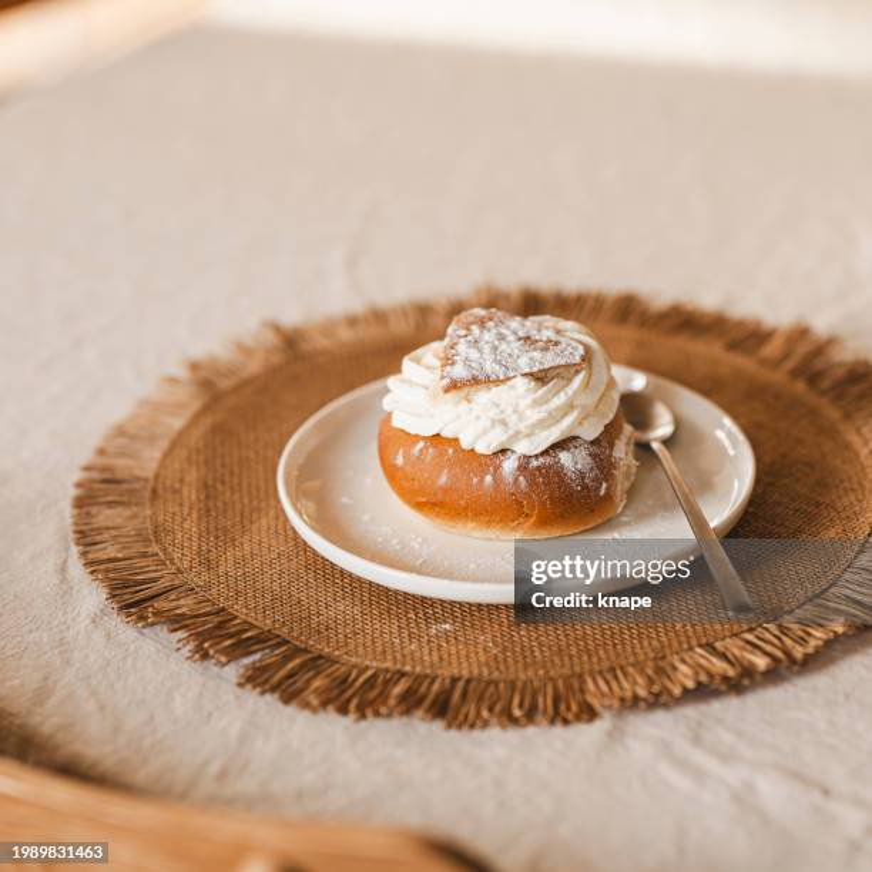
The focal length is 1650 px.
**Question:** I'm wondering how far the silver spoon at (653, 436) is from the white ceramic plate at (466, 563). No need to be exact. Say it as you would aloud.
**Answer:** Ten centimetres

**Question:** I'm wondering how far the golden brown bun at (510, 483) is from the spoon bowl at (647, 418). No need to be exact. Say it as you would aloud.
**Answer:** Nine centimetres

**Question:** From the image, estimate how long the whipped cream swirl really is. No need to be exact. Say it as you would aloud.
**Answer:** Eight centimetres

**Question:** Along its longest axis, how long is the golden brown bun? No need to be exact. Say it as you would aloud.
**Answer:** Eight centimetres

